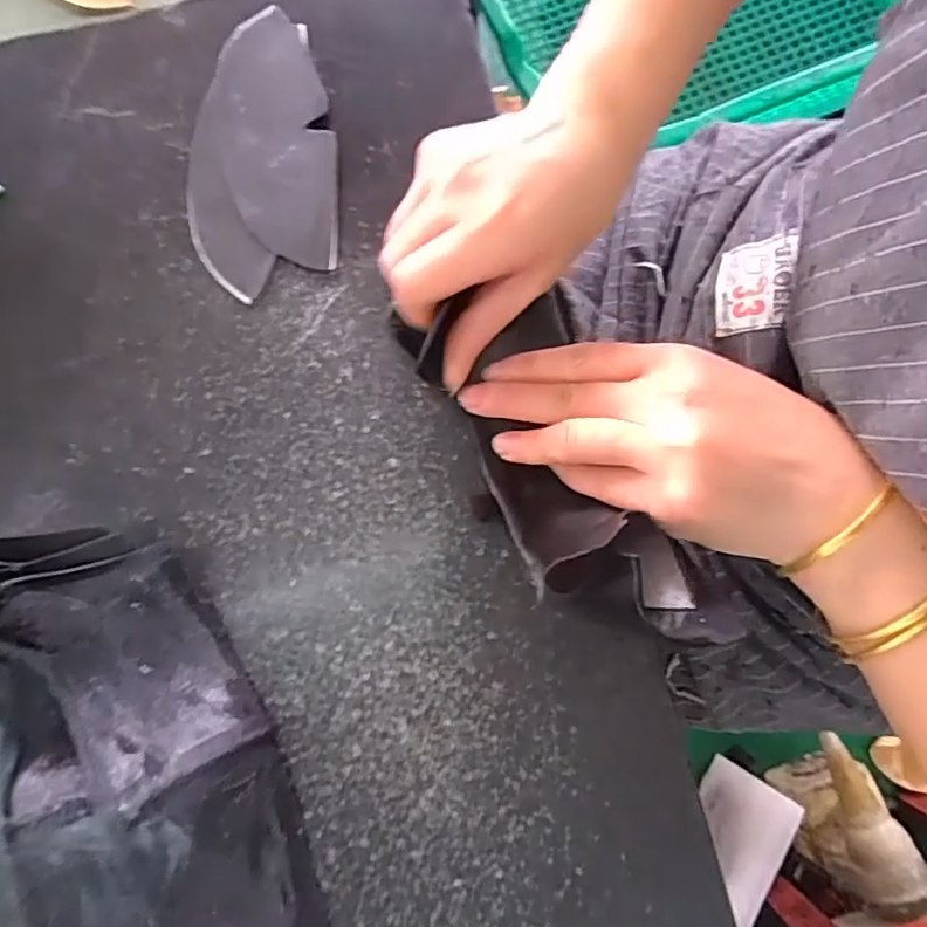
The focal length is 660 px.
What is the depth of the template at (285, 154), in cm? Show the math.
Opposite edges: (274, 6), (288, 262)
Physical size: about 12.5 cm
Size in the image = sqrt((288 - 274)^2 + (262 - 6)^2) = 256 px
Distance from the camera = focal length * physical size / size in the image = 660 * 12.5 / 256 = 32.2 cm
